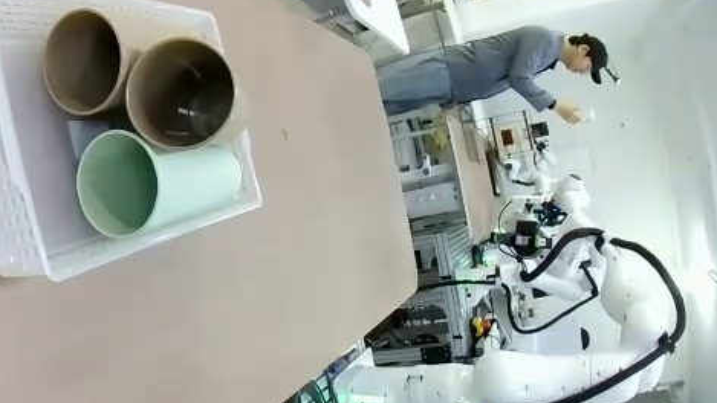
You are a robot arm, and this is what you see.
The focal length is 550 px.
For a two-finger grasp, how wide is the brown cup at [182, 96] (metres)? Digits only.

0.08

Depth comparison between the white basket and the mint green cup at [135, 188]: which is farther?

mint green cup

